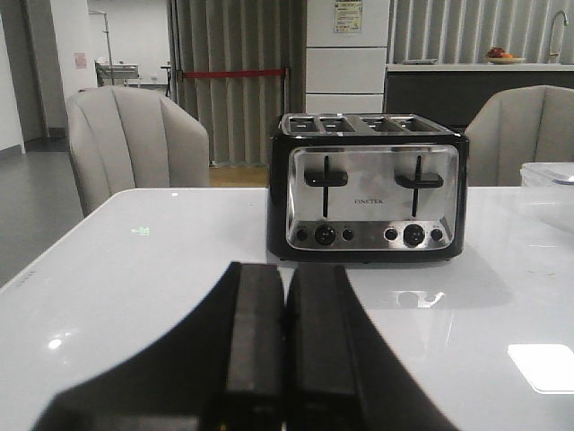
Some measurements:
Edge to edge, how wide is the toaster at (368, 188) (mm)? 254 millimetres
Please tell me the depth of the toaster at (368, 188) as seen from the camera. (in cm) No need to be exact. 56 centimetres
